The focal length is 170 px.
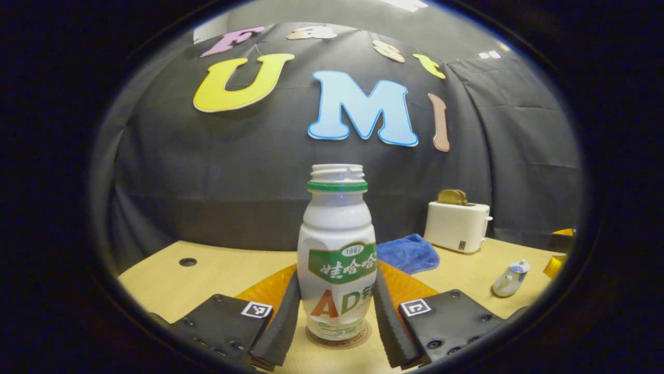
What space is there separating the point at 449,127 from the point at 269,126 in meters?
0.771

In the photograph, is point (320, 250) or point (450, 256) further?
point (450, 256)

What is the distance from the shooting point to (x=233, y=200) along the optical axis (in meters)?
0.417

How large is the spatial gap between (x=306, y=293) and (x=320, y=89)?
583 millimetres

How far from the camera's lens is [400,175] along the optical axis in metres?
0.521

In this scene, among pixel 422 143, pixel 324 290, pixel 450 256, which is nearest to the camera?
pixel 324 290

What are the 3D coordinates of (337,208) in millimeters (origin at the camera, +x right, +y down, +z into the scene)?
(3, 11, 90)

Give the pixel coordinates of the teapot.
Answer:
(511, 278)

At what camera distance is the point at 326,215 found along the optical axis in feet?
0.292

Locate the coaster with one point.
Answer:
[338,339]

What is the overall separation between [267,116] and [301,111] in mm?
103

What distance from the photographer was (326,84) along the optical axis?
1.505 ft

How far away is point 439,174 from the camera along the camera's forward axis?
1.852 feet

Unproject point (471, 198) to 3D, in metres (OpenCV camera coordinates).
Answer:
(0.702, 0.052, 0.617)

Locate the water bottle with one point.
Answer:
[337, 254]

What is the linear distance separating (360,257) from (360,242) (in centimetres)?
1.1

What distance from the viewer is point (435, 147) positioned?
0.560 metres

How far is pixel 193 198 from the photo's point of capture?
15.13 inches

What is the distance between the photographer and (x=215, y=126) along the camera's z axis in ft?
1.260

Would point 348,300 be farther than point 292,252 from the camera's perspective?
No
